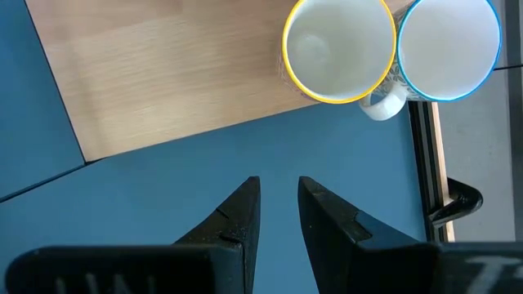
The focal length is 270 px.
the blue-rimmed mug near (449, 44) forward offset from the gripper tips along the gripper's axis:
5.0 inches
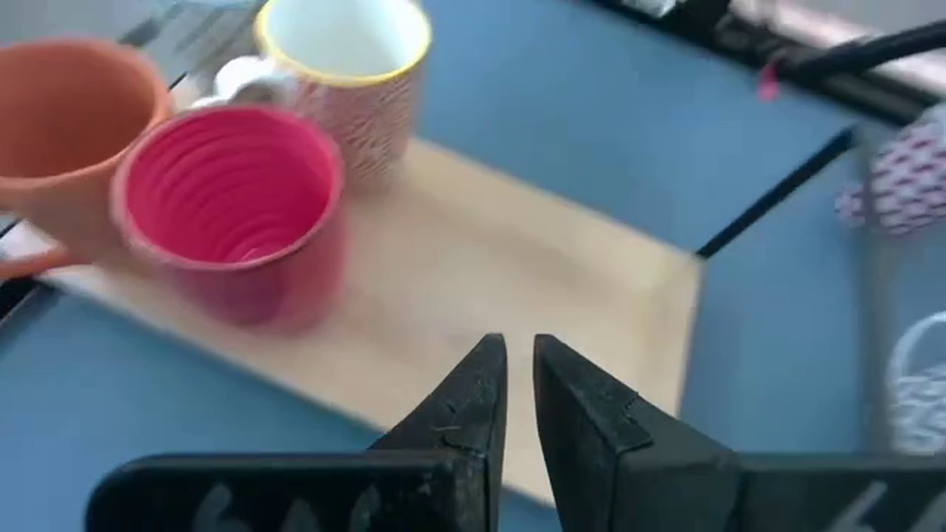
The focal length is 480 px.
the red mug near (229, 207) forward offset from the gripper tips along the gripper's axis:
5.3 inches
